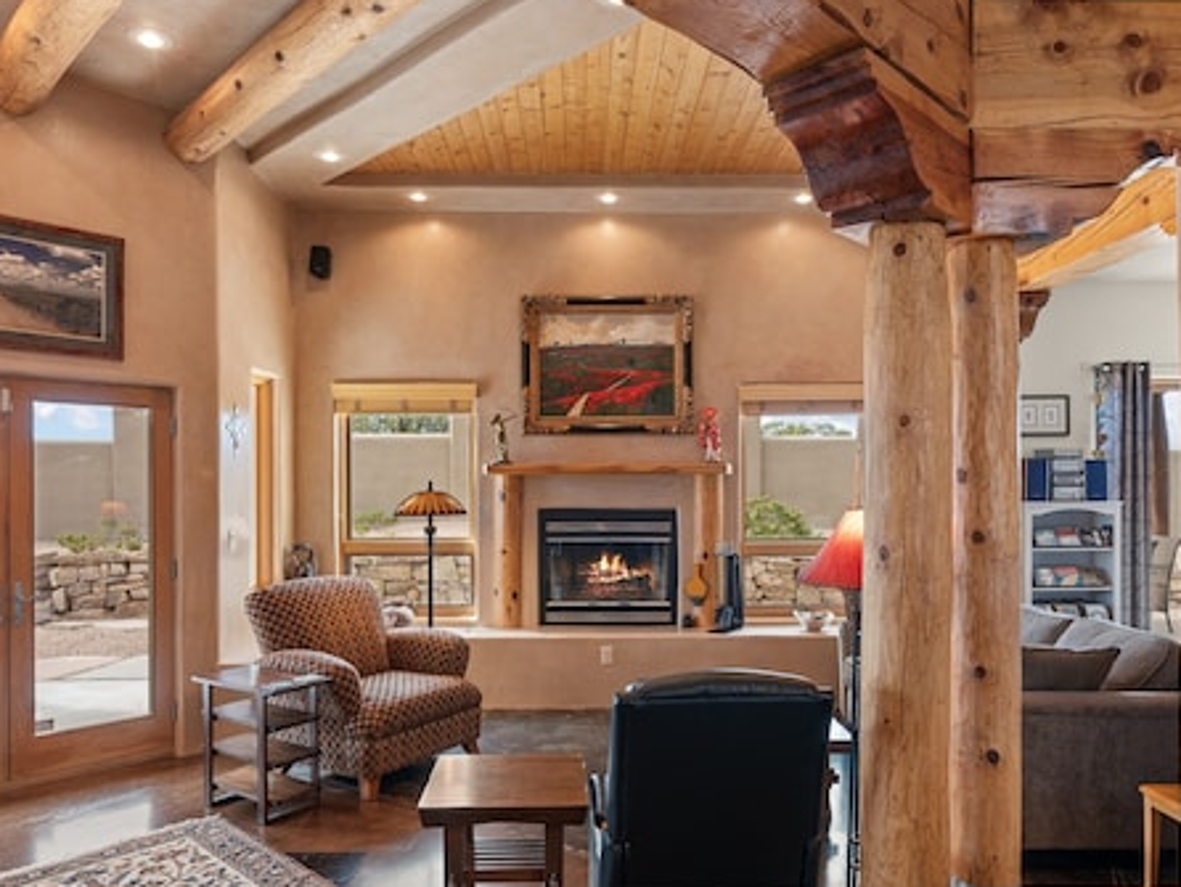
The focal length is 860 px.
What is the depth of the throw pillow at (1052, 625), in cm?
482.8
